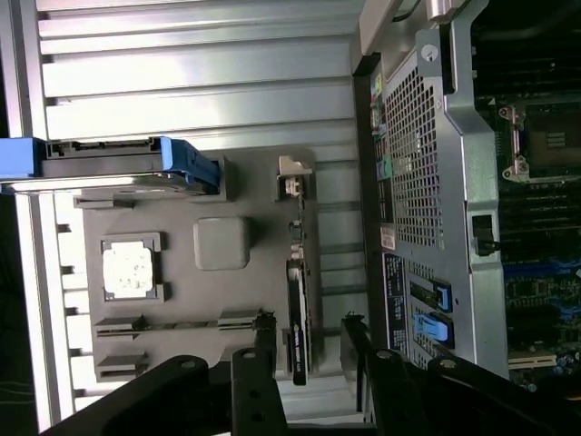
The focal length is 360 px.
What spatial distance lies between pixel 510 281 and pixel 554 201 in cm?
8.3

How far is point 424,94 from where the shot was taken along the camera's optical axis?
212 millimetres

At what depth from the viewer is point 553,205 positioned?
323mm

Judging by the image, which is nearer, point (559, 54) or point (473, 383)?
point (473, 383)

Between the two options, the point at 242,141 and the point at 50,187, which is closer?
the point at 50,187

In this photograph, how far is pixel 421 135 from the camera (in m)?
0.22

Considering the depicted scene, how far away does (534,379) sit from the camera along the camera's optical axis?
0.33m

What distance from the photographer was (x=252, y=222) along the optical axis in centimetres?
33.5

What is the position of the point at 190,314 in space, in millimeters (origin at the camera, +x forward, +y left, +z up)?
(334, 93, -86)

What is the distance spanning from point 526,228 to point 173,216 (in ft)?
1.06

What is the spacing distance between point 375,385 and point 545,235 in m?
0.32

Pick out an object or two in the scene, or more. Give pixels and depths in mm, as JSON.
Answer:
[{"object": "gpu", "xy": [298, 318], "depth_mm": 261}]

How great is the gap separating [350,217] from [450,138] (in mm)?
165

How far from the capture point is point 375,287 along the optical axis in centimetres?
32.8

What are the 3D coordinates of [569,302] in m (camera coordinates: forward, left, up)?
(0.327, -0.259, -0.074)

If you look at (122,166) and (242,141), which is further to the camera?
(242,141)

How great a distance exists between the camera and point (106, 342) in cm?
33.1

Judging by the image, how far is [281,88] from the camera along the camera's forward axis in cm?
33.6
